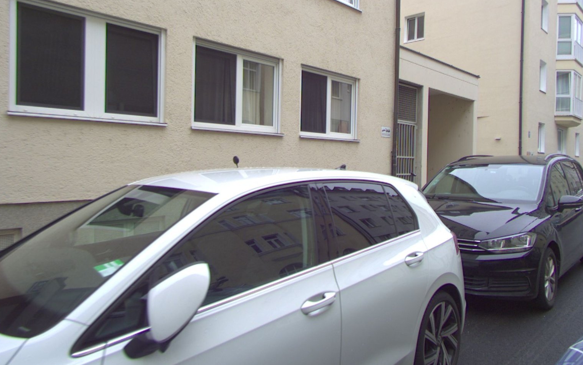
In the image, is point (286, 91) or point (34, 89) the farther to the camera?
point (286, 91)

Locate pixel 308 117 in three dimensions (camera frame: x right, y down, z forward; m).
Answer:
(0.33, -1.25, 7.49)

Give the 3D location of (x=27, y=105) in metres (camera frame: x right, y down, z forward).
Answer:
(-3.09, -0.87, 4.27)

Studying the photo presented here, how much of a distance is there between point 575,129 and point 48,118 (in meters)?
26.2

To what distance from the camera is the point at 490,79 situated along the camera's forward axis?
1742 cm

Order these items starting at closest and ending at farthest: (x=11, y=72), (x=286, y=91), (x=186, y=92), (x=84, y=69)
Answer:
(x=11, y=72)
(x=84, y=69)
(x=186, y=92)
(x=286, y=91)

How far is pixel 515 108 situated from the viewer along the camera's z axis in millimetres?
16796

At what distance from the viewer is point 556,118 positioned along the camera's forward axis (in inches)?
761

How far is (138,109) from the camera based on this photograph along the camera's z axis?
16.9 ft

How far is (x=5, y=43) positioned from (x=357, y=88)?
20.8 ft

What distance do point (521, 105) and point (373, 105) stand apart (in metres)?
11.5

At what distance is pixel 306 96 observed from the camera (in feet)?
24.7

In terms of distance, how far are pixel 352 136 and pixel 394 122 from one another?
4.95ft

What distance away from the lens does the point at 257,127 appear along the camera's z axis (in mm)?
6582

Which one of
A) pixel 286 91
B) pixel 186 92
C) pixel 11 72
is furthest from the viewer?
pixel 286 91

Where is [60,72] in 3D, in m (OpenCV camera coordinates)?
(-2.81, -1.28, 4.45)

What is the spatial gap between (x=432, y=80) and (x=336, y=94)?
357 cm

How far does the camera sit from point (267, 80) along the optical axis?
714cm

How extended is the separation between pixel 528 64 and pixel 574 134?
27.4 feet

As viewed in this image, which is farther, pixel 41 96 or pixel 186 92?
pixel 186 92

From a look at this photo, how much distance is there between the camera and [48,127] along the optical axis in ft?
14.3

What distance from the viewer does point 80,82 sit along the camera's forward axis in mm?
4617

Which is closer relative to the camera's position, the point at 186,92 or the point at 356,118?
the point at 186,92
